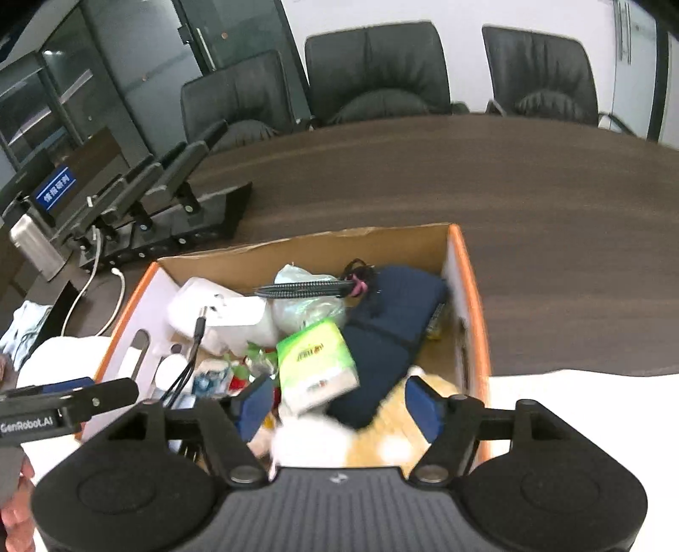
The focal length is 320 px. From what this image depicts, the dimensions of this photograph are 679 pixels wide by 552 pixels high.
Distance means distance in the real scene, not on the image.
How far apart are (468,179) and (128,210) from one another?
19.43 inches

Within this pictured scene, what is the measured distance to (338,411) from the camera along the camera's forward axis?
19.5 centimetres

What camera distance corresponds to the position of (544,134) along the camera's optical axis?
45.0 centimetres

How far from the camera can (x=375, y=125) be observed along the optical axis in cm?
57.3

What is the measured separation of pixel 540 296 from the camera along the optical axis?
0.262 meters

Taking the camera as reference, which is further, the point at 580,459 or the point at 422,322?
the point at 422,322

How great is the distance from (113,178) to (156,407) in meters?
0.692

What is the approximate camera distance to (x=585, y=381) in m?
0.196

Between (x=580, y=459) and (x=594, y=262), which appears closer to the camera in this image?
(x=580, y=459)

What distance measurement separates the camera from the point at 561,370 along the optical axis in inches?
8.50

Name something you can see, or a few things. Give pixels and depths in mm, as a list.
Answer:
- dark blue pouch (382, 339): 220 mm

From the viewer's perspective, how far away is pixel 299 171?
50.9 cm

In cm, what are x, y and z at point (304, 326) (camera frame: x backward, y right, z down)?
(-24.2, -2.8, 1.5)

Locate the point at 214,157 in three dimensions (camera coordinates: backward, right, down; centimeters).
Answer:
(-67.9, -31.5, -36.9)

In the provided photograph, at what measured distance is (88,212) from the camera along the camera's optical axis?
14.86 inches

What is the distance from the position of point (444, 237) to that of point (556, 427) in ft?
0.691

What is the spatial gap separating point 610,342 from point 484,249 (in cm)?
16.9

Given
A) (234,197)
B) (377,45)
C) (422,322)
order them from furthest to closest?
(377,45), (234,197), (422,322)
